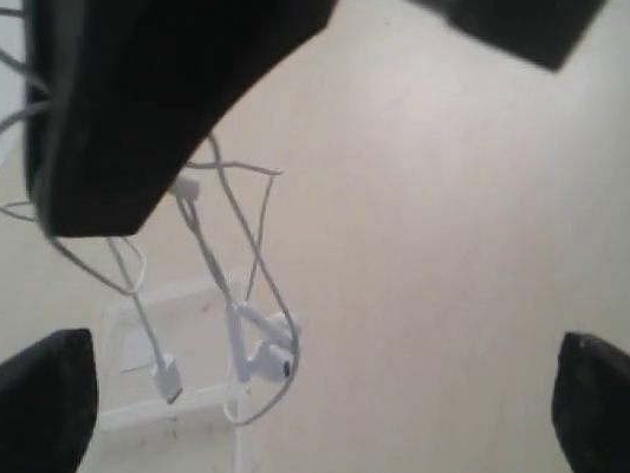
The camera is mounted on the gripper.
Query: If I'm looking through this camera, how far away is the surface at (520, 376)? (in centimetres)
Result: 33.6 centimetres.
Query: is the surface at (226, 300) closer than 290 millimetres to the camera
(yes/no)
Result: No.
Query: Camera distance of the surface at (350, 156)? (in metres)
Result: 0.486 metres.
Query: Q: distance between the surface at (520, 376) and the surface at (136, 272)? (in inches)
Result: 12.3 inches.
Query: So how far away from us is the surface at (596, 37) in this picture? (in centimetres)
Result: 48.4 centimetres.
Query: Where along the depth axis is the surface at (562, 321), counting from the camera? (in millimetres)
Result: 347 millimetres.
